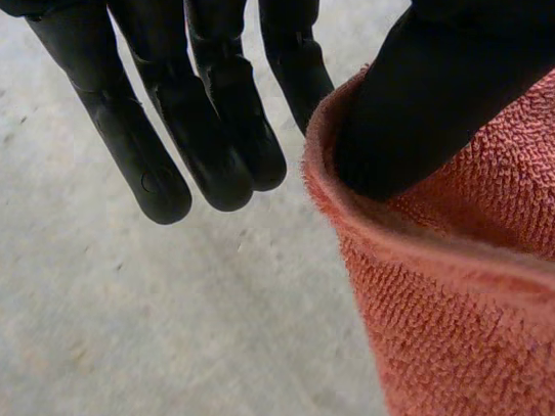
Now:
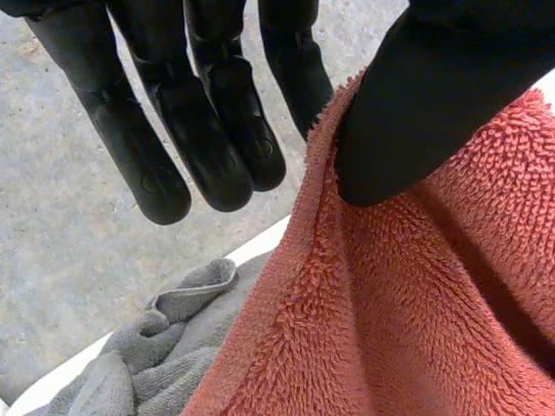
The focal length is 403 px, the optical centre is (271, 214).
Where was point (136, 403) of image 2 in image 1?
out of view
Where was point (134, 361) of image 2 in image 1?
out of view
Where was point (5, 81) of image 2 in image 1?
[53, 387]
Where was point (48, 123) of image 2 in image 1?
out of view
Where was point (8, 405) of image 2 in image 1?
out of view
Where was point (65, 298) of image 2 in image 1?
out of view
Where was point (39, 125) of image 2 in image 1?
out of view
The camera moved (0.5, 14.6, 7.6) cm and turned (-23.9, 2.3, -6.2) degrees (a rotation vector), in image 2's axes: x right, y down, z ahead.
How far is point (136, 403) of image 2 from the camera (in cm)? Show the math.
Match in image 1: out of view, so can't triangulate
Depth by eye ≈ 33.9 cm
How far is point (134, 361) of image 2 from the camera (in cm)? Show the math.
Match in image 1: out of view, so can't triangulate
Depth by eye ≈ 40.3 cm
